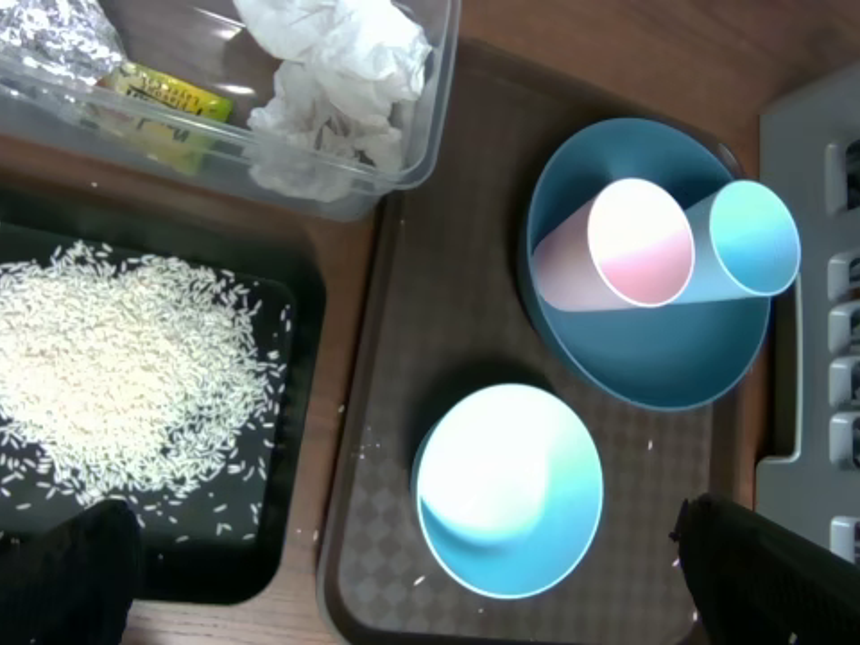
Query: Suppose a check flags an error unless the light-blue cup at pixel (506, 468) sits left of the gripper from the camera's view. Would the check pass?
Result: no
Query: In an upside-down mirrored copy of this picture, flipped only top to bottom, which half holds the pale pink cup at pixel (622, 267): right or left?
Result: right
Query: When packing items in order from the camera's right side to its left side, would the gripper be packed before the light-blue cup at pixel (506, 468)?
Result: no
